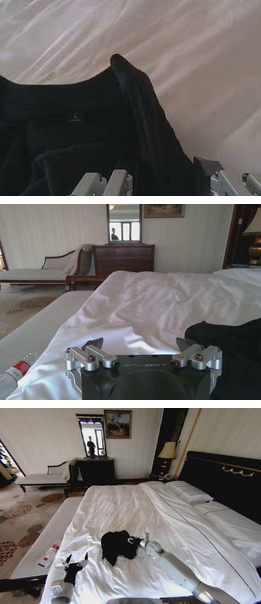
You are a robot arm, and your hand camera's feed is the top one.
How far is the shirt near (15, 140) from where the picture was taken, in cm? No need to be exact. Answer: 30 cm from the camera.
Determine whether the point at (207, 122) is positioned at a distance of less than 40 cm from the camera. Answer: Yes.
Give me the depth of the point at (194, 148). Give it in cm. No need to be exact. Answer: About 27 cm from the camera.
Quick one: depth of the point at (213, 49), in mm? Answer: About 355 mm from the camera.
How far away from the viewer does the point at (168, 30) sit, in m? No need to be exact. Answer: Looks like 0.42 m.
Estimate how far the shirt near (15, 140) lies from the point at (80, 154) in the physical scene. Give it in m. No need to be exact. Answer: Roughly 0.08 m in a straight line.
